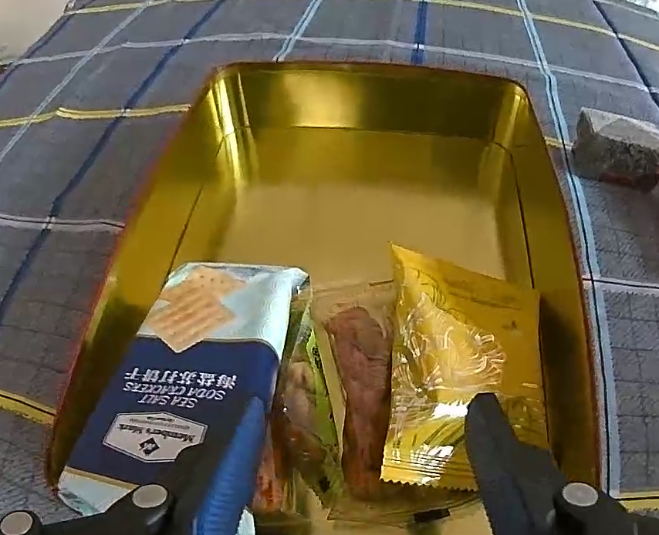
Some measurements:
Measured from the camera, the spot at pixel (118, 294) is 17.6 centimetres away.
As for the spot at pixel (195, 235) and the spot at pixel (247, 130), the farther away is the spot at pixel (247, 130).
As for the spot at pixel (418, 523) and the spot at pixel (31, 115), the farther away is the spot at pixel (31, 115).
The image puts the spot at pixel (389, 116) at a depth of 26.9 centimetres.
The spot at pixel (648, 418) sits 16.9 centimetres from the camera.
